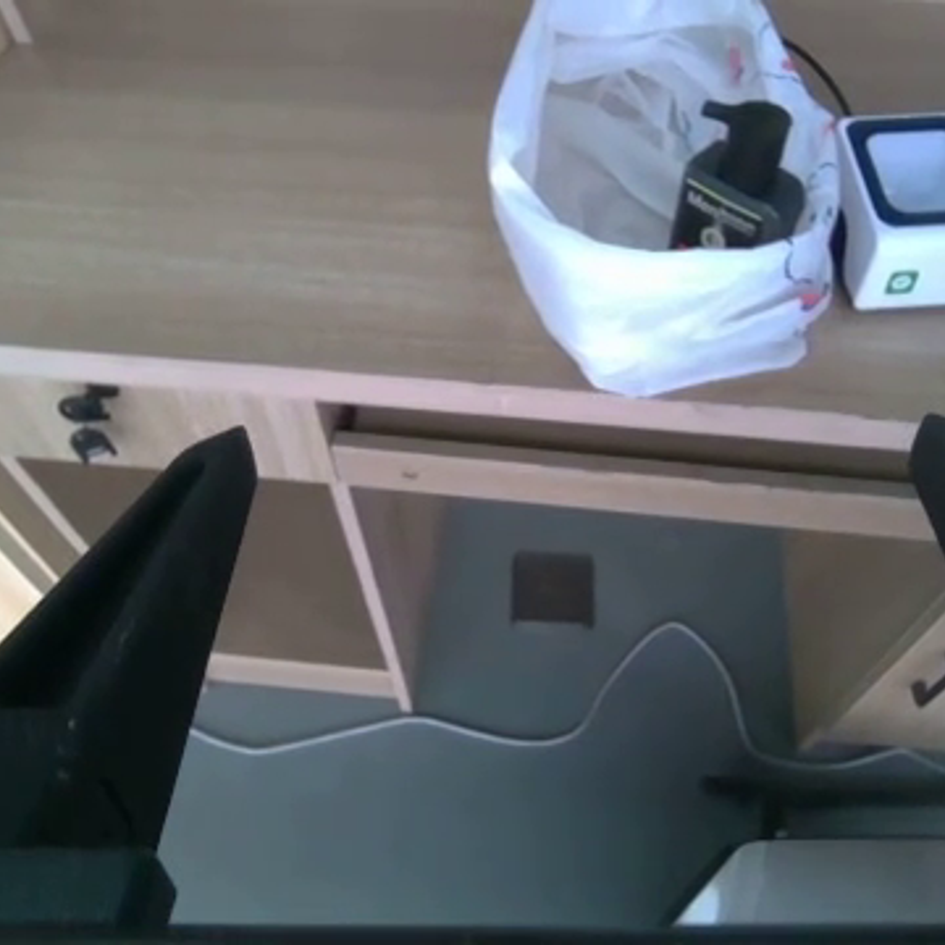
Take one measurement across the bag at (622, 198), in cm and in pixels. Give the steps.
Actual size ≈ 18.7 cm
Edge pixels: (494, 198), (838, 198)
Size in the image = 838 - 494 = 344 px
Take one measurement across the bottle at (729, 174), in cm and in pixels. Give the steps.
Actual size ≈ 5.4 cm
Edge pixels: (686, 174), (791, 174)
Size in the image = 791 - 686 = 105 px
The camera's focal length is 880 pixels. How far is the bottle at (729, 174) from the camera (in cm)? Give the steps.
Distance from the camera = focal length × actual size / size in the image = 880 × 5.4 / 105 = 45.3 cm
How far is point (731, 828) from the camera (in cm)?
102.5
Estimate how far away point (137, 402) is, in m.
0.564
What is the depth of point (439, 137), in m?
0.633
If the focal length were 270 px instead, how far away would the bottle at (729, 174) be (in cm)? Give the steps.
Distance from the camera = focal length × actual size / size in the image = 270 × 5.4 / 105 = 13.9 cm
